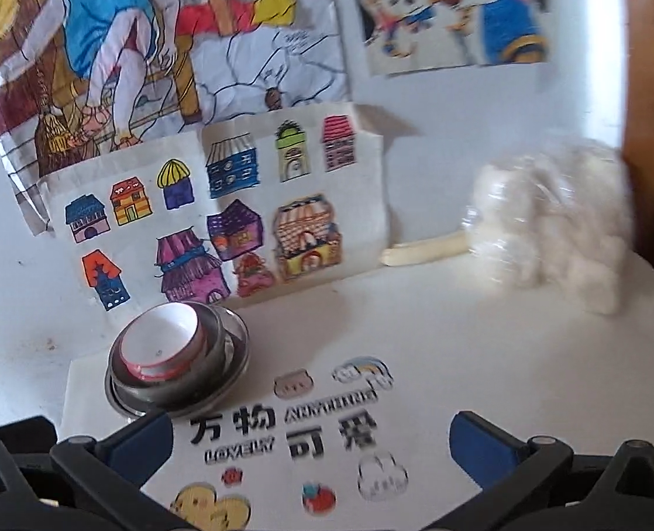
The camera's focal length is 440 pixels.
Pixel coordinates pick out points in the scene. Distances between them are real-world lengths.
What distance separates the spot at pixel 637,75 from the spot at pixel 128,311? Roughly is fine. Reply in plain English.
Straight line: 714 mm.

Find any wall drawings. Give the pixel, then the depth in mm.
166,20, 343 mm

